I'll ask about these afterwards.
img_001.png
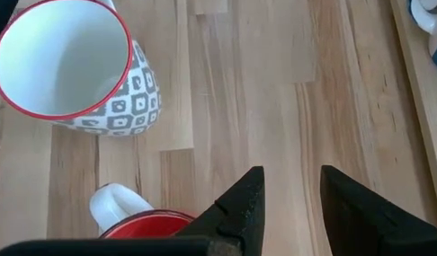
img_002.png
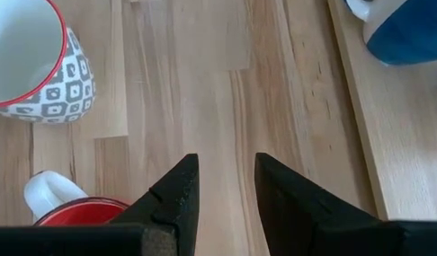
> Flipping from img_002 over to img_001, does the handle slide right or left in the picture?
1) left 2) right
2)
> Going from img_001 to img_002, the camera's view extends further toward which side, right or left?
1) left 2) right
2)
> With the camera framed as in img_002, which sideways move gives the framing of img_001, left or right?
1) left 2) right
1)
